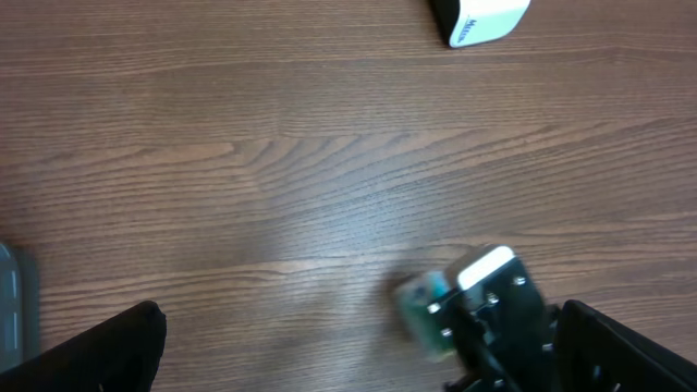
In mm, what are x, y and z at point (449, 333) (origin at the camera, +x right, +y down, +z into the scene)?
(63, 87, 224)

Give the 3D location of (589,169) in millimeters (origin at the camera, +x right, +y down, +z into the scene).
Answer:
(282, -33, 412)

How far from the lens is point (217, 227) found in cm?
33.7

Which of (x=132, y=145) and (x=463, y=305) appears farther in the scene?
(x=132, y=145)

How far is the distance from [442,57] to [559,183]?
198 mm

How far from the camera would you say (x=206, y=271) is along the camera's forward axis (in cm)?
32.8

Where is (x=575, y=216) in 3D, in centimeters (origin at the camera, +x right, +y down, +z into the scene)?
(25.5, 2.1, 39.7)

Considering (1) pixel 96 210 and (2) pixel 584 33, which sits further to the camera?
(2) pixel 584 33

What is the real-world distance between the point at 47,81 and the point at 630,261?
2.106 ft

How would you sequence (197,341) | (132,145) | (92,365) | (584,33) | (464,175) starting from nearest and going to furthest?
(92,365), (197,341), (132,145), (464,175), (584,33)

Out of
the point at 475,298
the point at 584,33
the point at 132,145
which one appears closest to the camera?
the point at 475,298

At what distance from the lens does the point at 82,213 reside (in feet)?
1.06

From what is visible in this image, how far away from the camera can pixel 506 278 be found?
0.22m

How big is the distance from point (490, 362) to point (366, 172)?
0.695 ft

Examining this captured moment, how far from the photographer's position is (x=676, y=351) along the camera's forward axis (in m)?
0.38

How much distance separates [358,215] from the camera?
1.183 ft

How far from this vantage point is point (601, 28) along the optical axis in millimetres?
458

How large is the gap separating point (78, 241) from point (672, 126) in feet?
2.22

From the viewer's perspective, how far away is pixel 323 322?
1.098 ft

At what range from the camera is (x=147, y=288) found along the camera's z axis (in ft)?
1.04

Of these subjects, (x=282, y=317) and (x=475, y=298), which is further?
(x=282, y=317)

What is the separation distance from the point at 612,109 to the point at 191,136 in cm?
49.4

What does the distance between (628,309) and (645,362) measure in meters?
0.42
